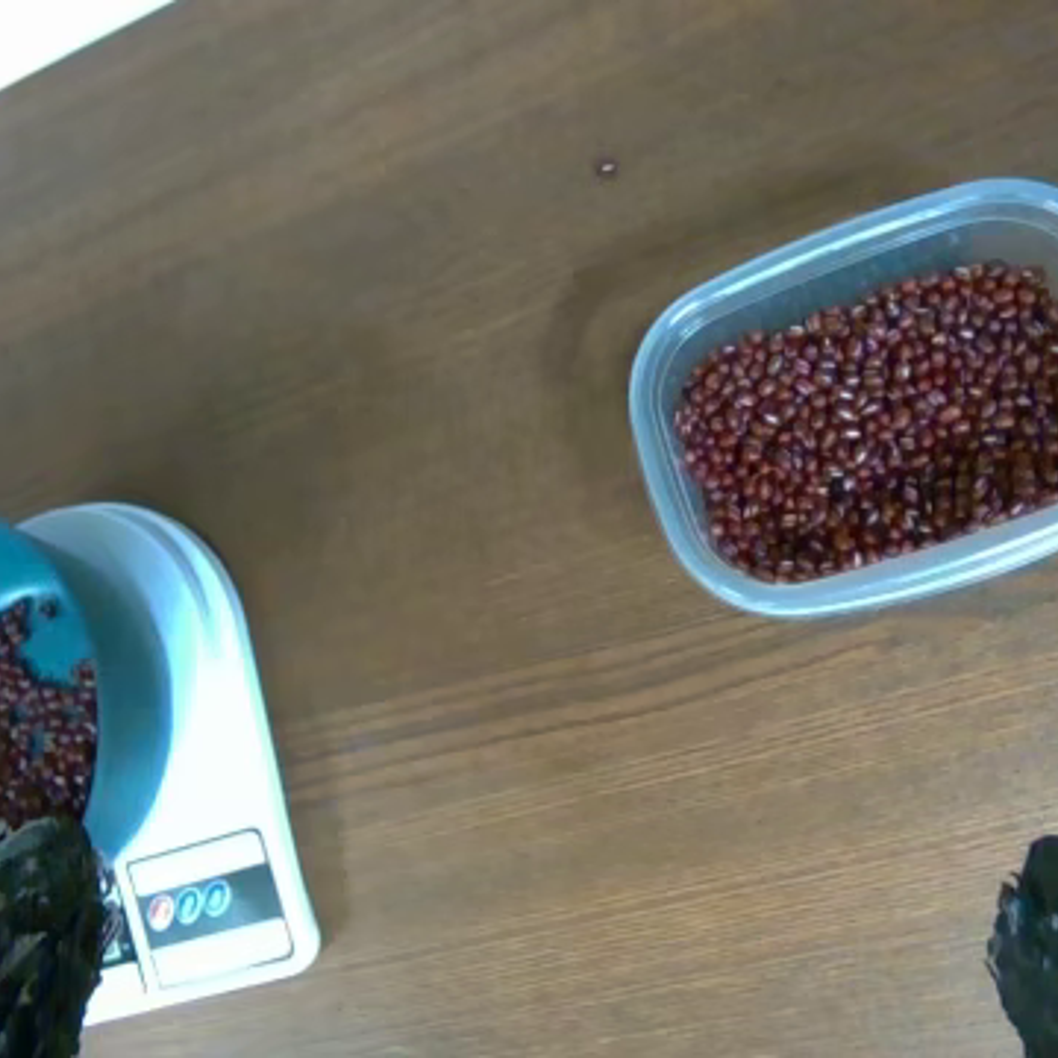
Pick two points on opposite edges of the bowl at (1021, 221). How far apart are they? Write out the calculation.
Actual size ≈ 12.1 cm
Edges: (844, 224), (964, 584)
Size in pixels = √((964 - 844)² + (584 - 224)²) = 379 px
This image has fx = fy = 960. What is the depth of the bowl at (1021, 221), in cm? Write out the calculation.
Distance from the camera = focal length × actual size / size in pixels = 960 × 12.1 / 379 = 30.6 cm
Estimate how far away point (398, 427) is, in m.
0.428
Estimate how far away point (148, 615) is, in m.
0.391
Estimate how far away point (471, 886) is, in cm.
38.7
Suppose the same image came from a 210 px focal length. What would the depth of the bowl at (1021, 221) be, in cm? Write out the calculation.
Distance from the camera = focal length × actual size / size in pixels = 210 × 12.1 / 379 = 6.7 cm
